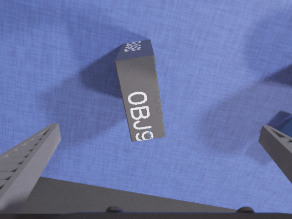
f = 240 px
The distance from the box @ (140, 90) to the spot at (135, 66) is 1.9cm.
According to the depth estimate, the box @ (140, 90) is 18.0cm from the camera.
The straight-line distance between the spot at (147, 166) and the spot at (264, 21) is 21.9cm.
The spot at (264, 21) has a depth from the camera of 24.4cm.
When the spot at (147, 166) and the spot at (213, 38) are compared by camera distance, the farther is the spot at (147, 166).
